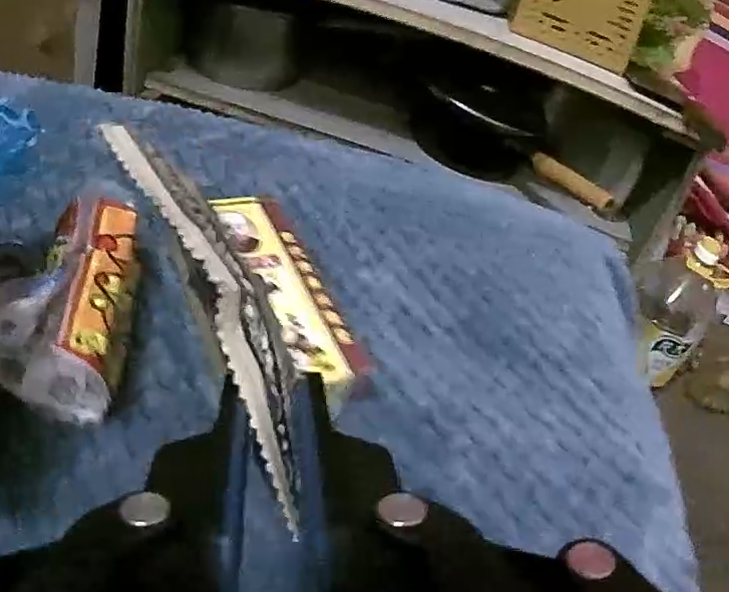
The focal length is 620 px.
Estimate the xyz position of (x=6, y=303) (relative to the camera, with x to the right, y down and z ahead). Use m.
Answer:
(-0.126, 0.005, 0.193)

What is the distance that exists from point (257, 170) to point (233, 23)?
19.37 inches

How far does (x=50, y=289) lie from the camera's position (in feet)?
0.693

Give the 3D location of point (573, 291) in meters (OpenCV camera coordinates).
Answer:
(0.128, -0.001, 0.365)

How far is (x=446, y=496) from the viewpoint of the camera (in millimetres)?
239

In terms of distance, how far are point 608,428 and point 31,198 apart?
0.319 meters

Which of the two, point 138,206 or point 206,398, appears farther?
point 138,206

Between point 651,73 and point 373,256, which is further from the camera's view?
point 651,73

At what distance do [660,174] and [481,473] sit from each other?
612mm

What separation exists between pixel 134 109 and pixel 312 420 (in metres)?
0.326

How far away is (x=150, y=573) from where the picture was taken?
70mm

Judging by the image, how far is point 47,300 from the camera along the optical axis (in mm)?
208

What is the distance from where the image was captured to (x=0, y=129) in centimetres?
18.9

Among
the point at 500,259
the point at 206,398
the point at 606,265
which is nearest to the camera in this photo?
the point at 206,398

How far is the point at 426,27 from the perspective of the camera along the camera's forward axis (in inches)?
24.32

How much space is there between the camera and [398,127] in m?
0.833

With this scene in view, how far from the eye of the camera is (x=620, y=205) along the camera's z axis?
2.502 ft

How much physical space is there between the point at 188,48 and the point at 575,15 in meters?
0.527

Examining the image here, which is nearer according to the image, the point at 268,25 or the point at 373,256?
the point at 373,256

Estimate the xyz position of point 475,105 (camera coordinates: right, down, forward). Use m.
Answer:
(0.141, -0.228, 0.724)

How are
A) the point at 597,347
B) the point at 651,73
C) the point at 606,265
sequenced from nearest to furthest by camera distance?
the point at 597,347, the point at 606,265, the point at 651,73

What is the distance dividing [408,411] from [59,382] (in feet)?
0.477

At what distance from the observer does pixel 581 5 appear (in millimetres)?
631
